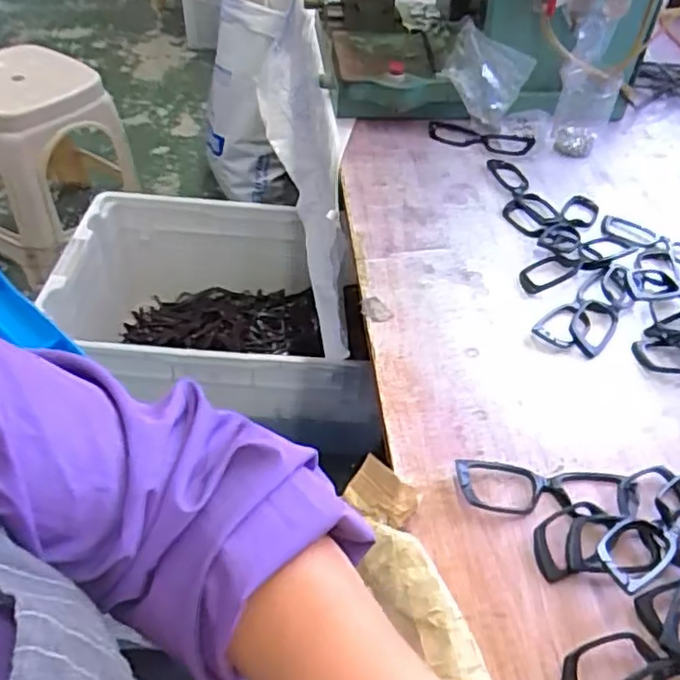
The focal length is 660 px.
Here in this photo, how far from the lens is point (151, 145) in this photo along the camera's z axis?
2.103 m

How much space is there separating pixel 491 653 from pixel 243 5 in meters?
1.523

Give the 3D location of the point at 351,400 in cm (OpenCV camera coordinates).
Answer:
(2.3, 10.8, 122.2)

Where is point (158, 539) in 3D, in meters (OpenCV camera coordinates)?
(-0.081, 0.089, 0.316)

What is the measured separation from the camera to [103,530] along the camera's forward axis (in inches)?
11.76

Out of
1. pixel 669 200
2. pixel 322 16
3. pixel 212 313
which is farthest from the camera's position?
pixel 212 313

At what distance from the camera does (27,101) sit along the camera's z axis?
4.750 ft

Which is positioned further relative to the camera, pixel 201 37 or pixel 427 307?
pixel 201 37

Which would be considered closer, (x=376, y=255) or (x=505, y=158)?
(x=376, y=255)

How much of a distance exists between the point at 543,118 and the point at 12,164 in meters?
1.090

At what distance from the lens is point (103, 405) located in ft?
1.038

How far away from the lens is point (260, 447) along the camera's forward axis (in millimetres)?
338

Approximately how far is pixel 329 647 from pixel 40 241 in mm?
1484

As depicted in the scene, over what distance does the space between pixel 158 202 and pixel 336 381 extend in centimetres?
57.2

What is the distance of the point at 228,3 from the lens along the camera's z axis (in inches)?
61.05

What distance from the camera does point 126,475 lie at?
30.5cm

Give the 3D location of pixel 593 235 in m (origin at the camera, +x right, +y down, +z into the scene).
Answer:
(0.287, -0.118, 0.721)

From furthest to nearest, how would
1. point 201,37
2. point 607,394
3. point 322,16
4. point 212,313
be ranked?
point 201,37 > point 212,313 > point 322,16 > point 607,394

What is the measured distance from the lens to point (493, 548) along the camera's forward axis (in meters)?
0.476

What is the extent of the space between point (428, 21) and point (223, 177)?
965 millimetres

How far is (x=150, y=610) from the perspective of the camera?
1.062ft

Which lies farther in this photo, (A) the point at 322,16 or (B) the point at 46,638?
(A) the point at 322,16

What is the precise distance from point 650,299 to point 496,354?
186mm
